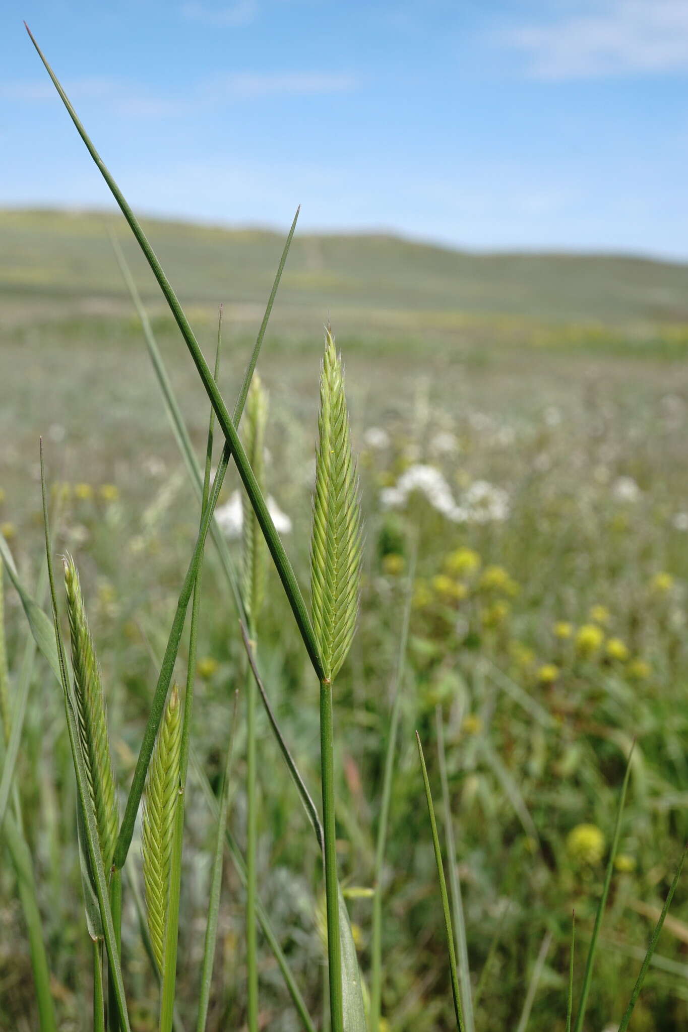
Compute the depth of the pointed grass blade seen at (210, 389) in camera coordinates.
18.7 cm
Distance of the spot at (78, 697) from the lens?
19.9 cm
Depth to the spot at (326, 529), please.
19.4 cm
